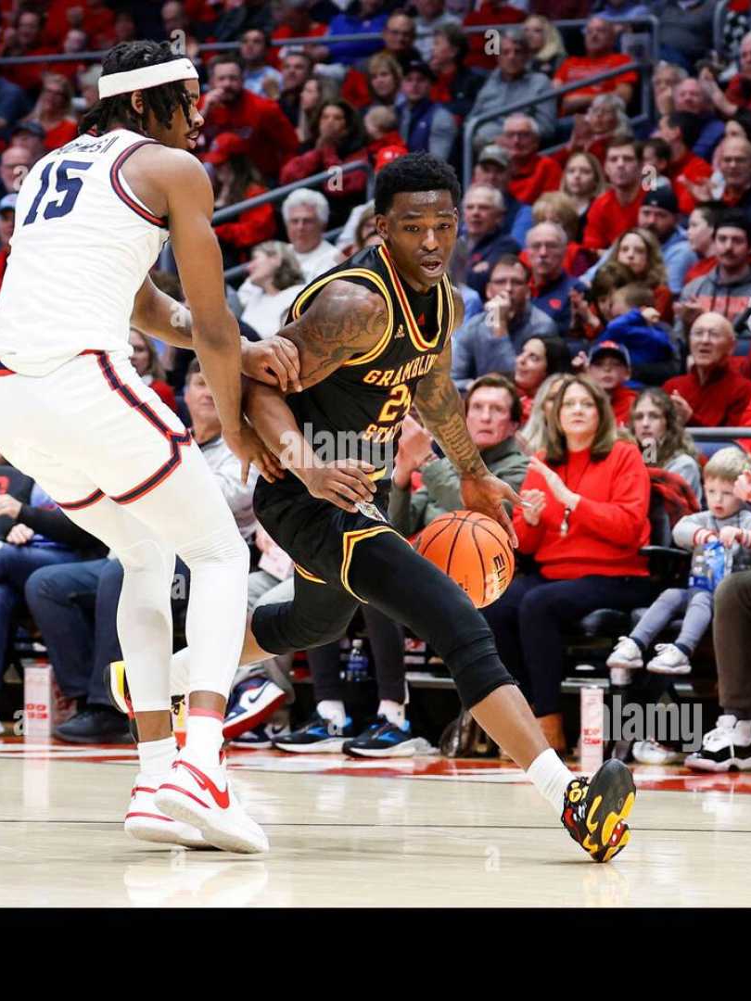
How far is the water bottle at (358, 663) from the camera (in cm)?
819.5
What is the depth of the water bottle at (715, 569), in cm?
737.9
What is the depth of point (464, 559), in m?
5.04
